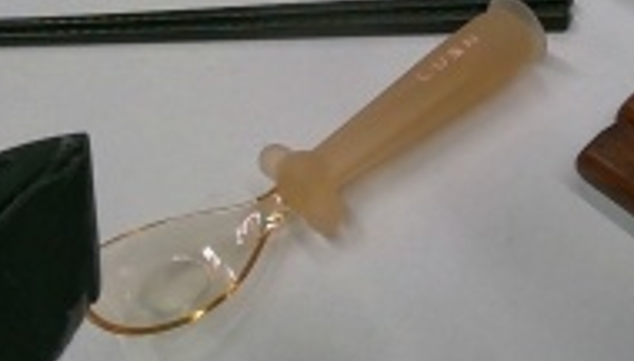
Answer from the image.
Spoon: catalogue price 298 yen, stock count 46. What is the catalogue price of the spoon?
The spoon's catalogue price is 298 yen.
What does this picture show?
A spoon with a translucent tan handle and a clear, gold-rimmed bowl lies on a pale surface, with a dark gripper finger at the left, long dark sticks along the top and a brown object at the right edge.
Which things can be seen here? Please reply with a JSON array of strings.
["spoon with translucent tan handle and clear gold-rimmed bowl", "long dark thin sticks", "reddish-brown object at the right edge", "dark gripper finger", "pale surface"]
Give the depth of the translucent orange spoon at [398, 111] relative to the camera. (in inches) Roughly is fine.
Estimated at 7 inches.
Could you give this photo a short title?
Clear spoon with tan handle
